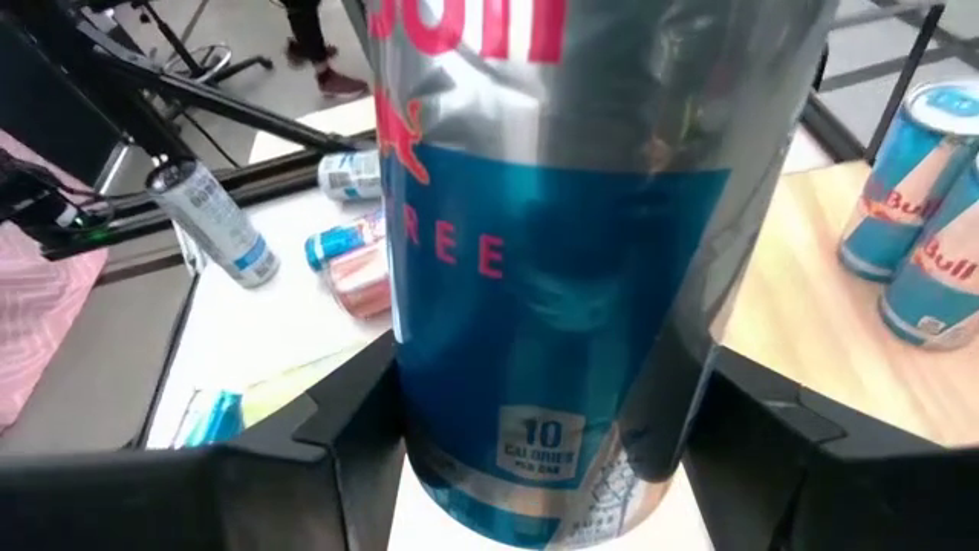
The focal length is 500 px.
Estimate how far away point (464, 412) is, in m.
0.074
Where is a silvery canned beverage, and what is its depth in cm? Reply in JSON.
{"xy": [586, 117], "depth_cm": 5.1}
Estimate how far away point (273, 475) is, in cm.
4.7
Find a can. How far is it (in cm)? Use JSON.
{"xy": [929, 147], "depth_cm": 27.1}
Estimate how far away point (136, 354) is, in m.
1.851
